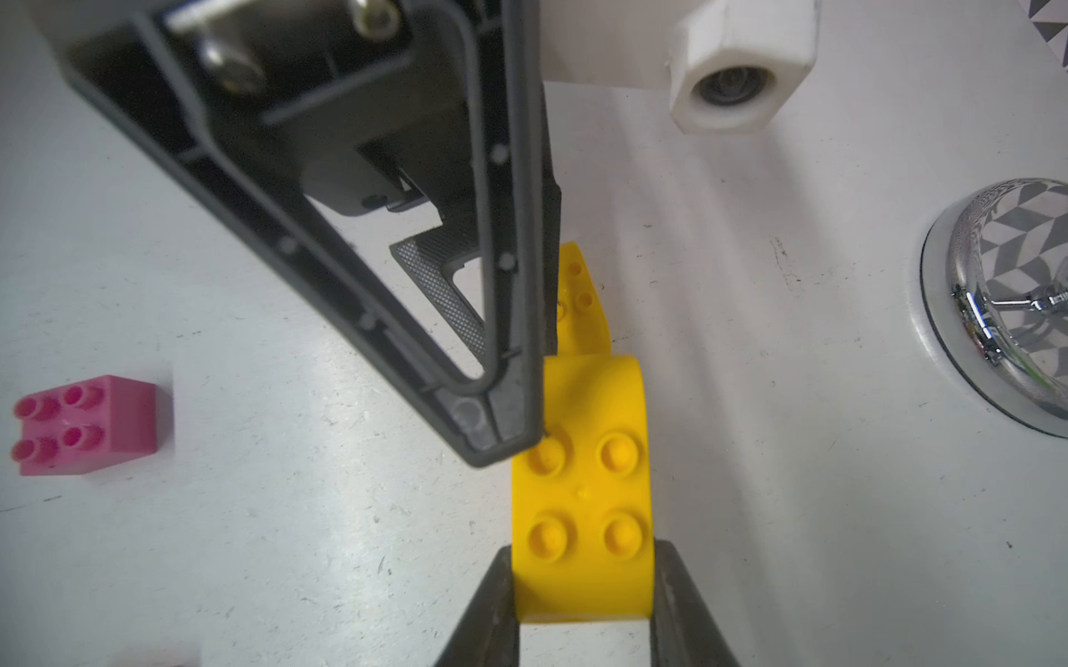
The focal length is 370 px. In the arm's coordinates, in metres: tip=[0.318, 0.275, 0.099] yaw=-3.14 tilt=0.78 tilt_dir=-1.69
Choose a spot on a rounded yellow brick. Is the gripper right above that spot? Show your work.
Rounded yellow brick: at (583, 502)
Where the gripper would land: (571, 560)
Gap right in the picture: about 0.000 m
Gap up in the picture: about 0.014 m
Picture right, in the arm's axes = (cos(yaw), sin(yaw)) = (cos(-3.14), sin(-3.14)) = (-1.000, -0.002)
Picture up, in the arm's axes = (-sin(yaw), cos(yaw)) = (0.002, -1.000)
Move = gap right * picture right + gap up * picture up = 0.000 * (-1.000, -0.002) + 0.014 * (0.002, -1.000) = (0.000, -0.014) m
New position = tip + move = (0.318, 0.275) + (0.000, -0.014) = (0.318, 0.261) m
Length of the move = sqrt(0.000^2 + (-0.014)^2) = 0.014 m
Lined up (within 0.02 m)? 0.014 < 0.02, so yes
